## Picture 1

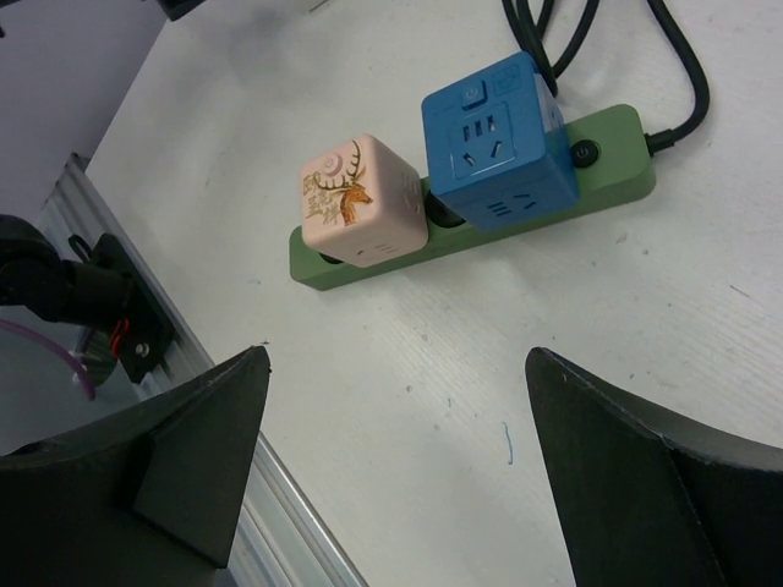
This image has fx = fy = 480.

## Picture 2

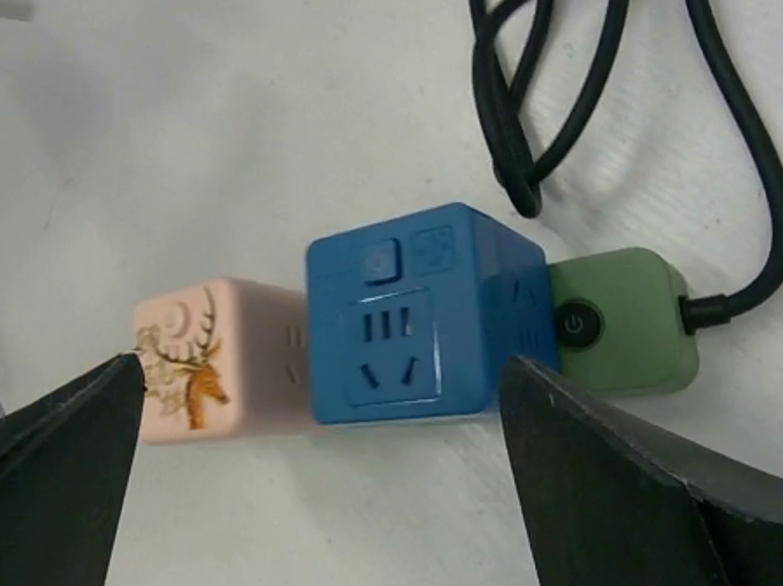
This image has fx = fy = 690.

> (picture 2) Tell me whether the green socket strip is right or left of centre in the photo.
right
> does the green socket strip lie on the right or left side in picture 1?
right
